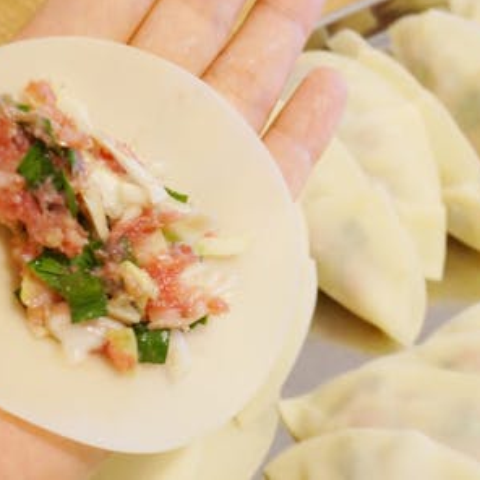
Q: Of the minced vegetable filling at [94, 234] and the folded gyoza dumpling at [448, 159], which has the smaller depth? Format: JSON
A: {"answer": "minced vegetable filling"}
Q: How far do you reckon the minced vegetable filling at [94, 234] is from the folded gyoza dumpling at [448, 159] in inches? Round it. Format: JSON
A: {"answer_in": 5}
Q: Please give distance of the spot at pixel [357, 317] from the spot at pixel [175, 390]. (Unit: inches) Round it. Format: JSON
A: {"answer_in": 4}
Q: Range to the green herb piece at [72, 284] in inches? Round it. Format: JSON
A: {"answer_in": 13}
Q: Say the depth of the spot at pixel [175, 390]. (Unit: inches) Round it. Format: JSON
A: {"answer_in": 13}
Q: How much distance separates the camera from the spot at pixel [158, 70] in inches? Round it. Format: JSON
A: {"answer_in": 14}
